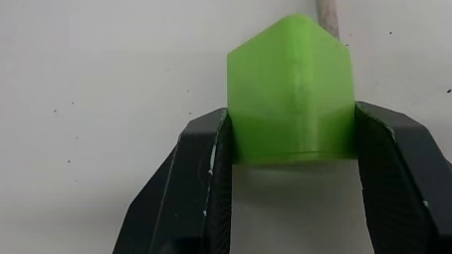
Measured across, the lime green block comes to 3.0 centimeters.
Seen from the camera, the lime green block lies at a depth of 7.9 centimeters.
